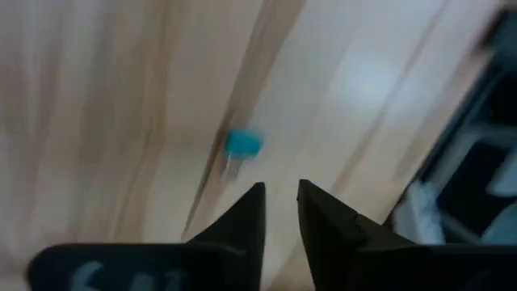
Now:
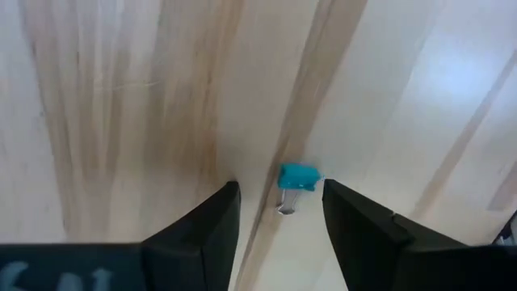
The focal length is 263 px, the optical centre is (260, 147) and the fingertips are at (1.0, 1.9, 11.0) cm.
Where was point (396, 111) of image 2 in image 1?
[324, 101]
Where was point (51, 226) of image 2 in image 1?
out of view
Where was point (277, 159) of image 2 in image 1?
[224, 126]
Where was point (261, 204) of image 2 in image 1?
[207, 167]
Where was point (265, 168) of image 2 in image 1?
[213, 134]
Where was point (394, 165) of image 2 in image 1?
[321, 143]
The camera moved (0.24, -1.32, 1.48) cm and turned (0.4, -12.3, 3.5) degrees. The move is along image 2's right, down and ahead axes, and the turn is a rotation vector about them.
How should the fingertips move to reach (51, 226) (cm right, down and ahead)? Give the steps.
Match in image 1: out of view, so can't triangulate
Depth by eye ≈ 10.0 cm
Right of the camera ≈ -8.1 cm
Down from the camera ≈ 3.0 cm
Offset = (right, down, depth) - fingertips = (-8.1, 3.0, 10.0) - (1.0, 1.9, 11.0) = (-9.1, 1.1, -1.0) cm
Between the fingers? no
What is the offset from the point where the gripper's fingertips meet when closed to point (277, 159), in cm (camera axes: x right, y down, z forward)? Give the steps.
Match in image 1: (224, 126)
Lens distortion: small
Without the rotation = (224, 126) rotated by (-0.4, 12.3, -3.5) degrees = (280, 128)
Disparity in y = 128 - 159 = -31 px
Pixels from centre = 128 - 147 = -19 px
Depth = (focal length × move down - pixels from centre × move ahead) / disparity = (263 × (-1.32) - (-19) × 1.48) / (-31) = (-347.16 - (-28.12)) / (-31) = -319.04 / (-31) = 10.3 cm
Right of the camera = (x - centre x) × depth / focal length = (277 - 260) × 10.3 / 263 = 0.7 cm
Down from the camera = (y - centre y) × depth / focal length = (159 - 147) × 10.3 / 263 = 0.5 cm
Offset = (right, down, depth) - fingertips = (0.7, 0.5, 10.3) - (1.0, 1.9, 11.0) = (-0.3, -1.4, -0.7) cm
Between the fingers? maybe
